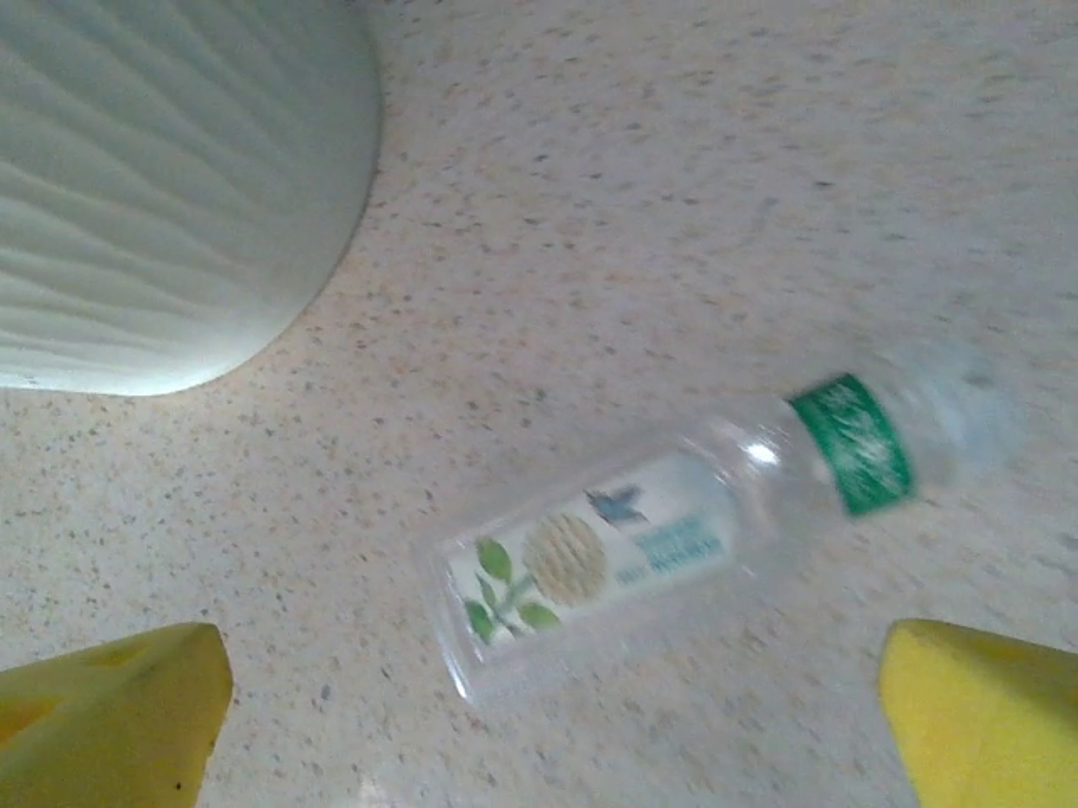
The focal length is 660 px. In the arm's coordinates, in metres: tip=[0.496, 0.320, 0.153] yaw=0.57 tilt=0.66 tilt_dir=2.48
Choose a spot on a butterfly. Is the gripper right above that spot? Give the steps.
Butterfly: at (615, 509)
Where the gripper would land: (628, 592)
Offset right in the image ~ -0.003 m
Offset up in the image ~ 0.022 m
Image right, in the arm's axes = (cos(yaw), sin(yaw)) = (cos(0.57), sin(0.57)) = (0.842, 0.540)
Image up, in the arm's axes = (-sin(yaw), cos(yaw)) = (-0.540, 0.842)
Move = offset right * image right + offset up * image up = -0.003 * (0.842, 0.540) + 0.022 * (-0.540, 0.842) = (-0.014, 0.017) m
Target = tip + move = (0.496, 0.320) + (-0.014, 0.017) = (0.482, 0.337) m
Length of the move = sqrt((-0.014)**2 + 0.017**2) = 0.022 m
Lined up (within 0.02 m)? 0.022 >= 0.02, so no
